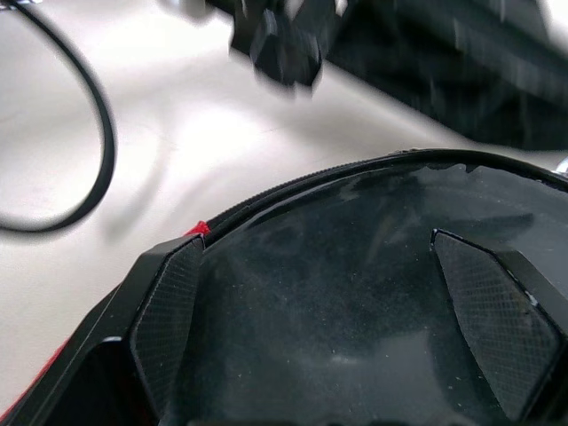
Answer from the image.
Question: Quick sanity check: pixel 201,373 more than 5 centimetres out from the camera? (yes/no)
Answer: yes

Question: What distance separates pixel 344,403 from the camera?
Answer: 8.4 centimetres

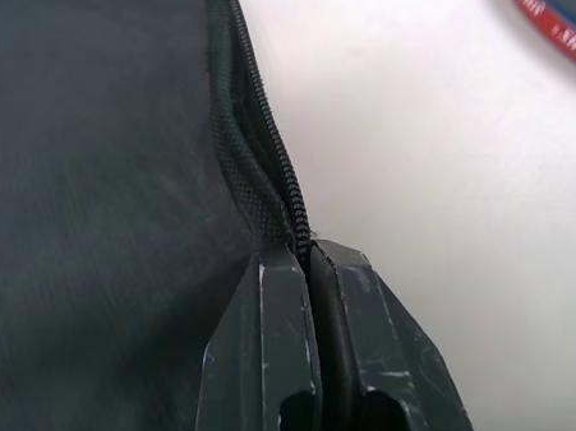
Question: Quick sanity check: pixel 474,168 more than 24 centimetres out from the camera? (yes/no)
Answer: no

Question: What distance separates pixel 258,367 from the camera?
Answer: 6.2 centimetres

